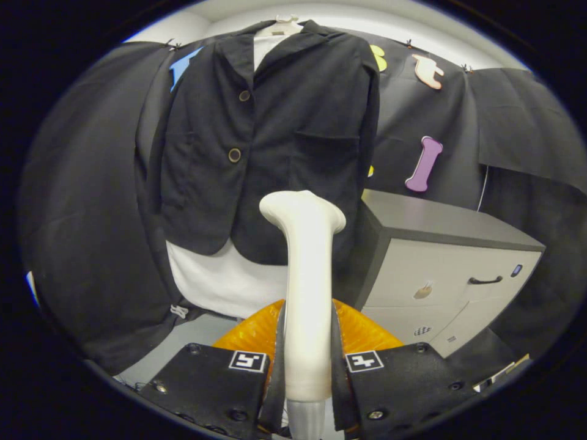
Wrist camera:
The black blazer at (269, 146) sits 30.4 cm from the camera.
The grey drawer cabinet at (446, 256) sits 23.7 cm from the camera.
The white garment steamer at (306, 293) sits 12.0 cm from the camera.
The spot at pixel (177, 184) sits 33.7 cm from the camera.
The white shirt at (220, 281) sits 36.6 cm from the camera.
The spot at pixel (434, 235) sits 22.7 cm from the camera.
